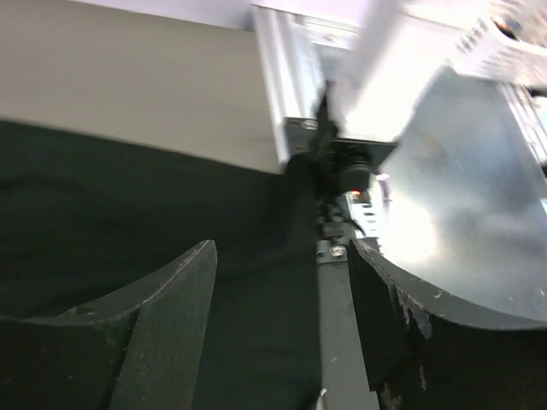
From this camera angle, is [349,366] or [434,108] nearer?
[349,366]

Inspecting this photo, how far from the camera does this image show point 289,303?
351 mm

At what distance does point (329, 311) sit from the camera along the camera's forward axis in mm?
364

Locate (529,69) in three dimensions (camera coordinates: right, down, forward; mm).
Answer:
(487, -263, 639)

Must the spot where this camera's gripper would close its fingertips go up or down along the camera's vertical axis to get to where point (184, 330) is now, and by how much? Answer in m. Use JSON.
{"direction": "down", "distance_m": 0.020}

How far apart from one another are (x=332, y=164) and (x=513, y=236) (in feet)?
1.218

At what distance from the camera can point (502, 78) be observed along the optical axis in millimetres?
654

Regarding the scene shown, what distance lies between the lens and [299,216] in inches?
14.70

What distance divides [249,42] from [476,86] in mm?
450

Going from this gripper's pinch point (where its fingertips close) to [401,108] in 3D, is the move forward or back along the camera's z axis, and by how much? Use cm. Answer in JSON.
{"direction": "forward", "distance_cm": 11.0}

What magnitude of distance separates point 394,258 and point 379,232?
0.036 metres

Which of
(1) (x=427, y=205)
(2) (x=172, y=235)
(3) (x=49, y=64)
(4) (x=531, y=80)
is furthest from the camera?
(4) (x=531, y=80)

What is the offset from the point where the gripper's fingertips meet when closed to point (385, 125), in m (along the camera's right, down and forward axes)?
(0.088, -0.086, 0.126)

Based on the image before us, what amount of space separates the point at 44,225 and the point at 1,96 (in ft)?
0.499

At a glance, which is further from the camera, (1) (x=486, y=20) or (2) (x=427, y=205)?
(1) (x=486, y=20)

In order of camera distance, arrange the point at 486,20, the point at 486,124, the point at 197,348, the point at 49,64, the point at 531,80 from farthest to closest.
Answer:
the point at 531,80, the point at 486,124, the point at 486,20, the point at 49,64, the point at 197,348

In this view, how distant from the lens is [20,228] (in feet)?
0.965

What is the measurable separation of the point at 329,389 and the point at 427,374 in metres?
0.304

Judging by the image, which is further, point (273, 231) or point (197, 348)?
point (273, 231)

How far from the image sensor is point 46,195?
31.1 cm

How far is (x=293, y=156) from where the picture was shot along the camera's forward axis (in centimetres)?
41.3

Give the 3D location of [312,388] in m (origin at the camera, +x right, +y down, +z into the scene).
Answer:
(0.034, 0.180, 0.326)

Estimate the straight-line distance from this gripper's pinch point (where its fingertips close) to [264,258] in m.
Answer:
0.210

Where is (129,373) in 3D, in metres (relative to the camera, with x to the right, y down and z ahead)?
(-0.031, 0.035, 0.068)

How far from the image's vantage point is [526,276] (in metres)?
0.483

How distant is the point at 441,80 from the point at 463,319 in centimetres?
65.3

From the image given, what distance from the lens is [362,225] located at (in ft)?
1.389
